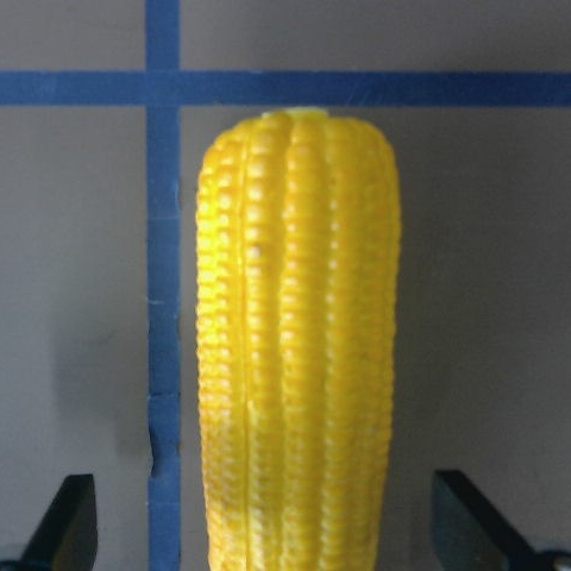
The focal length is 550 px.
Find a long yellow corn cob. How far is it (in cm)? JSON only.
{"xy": [299, 217], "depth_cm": 11.9}
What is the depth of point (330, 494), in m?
0.129
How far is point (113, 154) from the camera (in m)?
0.162
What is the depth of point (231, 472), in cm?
13.5
